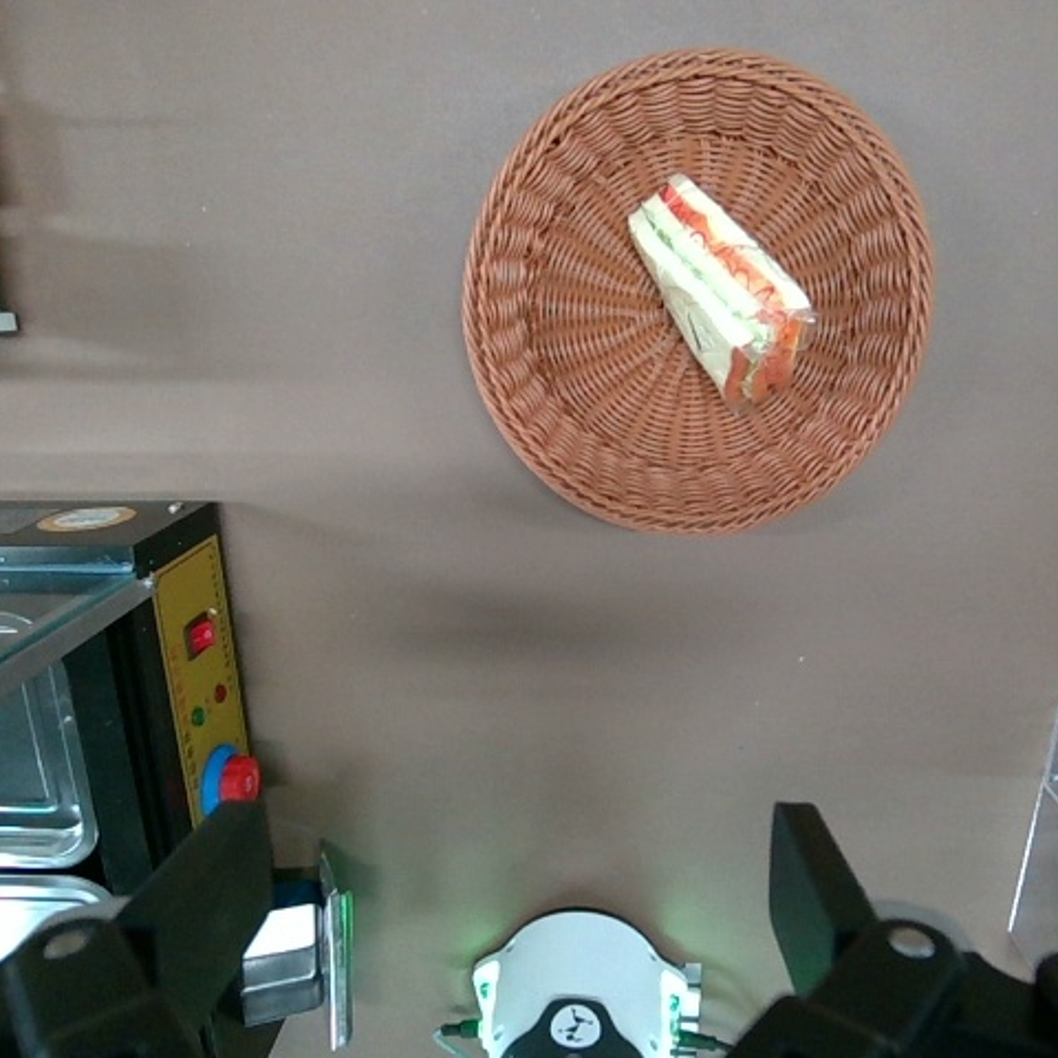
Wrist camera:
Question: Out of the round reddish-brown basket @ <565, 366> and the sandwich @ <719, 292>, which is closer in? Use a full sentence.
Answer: Looking at the round reddish-brown basket @ <565, 366> and the sandwich @ <719, 292>, the camera sits closer to the sandwich.

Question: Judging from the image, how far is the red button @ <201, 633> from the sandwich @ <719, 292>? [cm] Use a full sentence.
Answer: Between the red button @ <201, 633> and the sandwich @ <719, 292>, the distance is 43.0 cm.

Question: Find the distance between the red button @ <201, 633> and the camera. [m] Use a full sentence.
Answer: Seen from the camera, the red button @ <201, 633> lies at a depth of 0.614 m.

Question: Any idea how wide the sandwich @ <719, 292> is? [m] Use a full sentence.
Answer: The real-world width of the sandwich @ <719, 292> is close to 0.067 m.

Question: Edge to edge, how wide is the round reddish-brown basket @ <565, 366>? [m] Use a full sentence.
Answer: Side to side, the width of the round reddish-brown basket @ <565, 366> is about 0.291 m.

